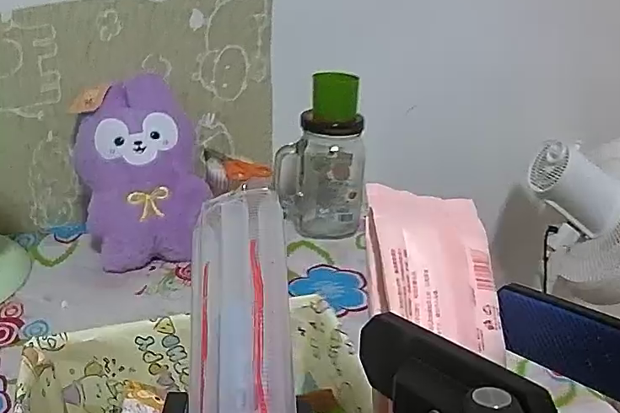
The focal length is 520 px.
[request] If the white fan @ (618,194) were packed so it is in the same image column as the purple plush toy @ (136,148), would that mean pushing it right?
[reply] no
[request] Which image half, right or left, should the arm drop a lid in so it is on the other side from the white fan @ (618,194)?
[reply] left
